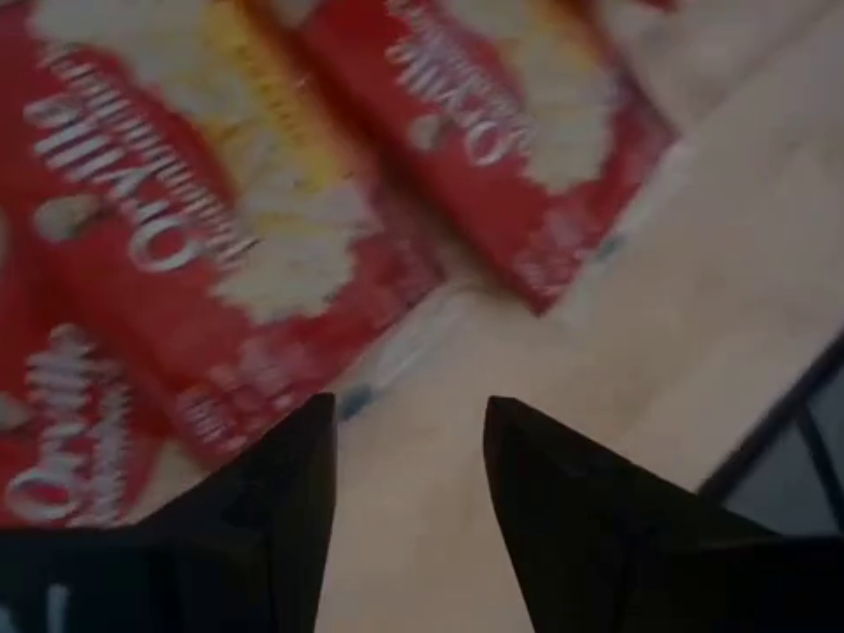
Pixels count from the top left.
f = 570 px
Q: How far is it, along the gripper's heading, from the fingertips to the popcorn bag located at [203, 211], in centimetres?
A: Close to 6.2 centimetres.
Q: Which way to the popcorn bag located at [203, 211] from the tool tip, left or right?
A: Hmm, left.
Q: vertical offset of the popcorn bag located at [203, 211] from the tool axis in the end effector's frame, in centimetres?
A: It's 3.0 centimetres up.
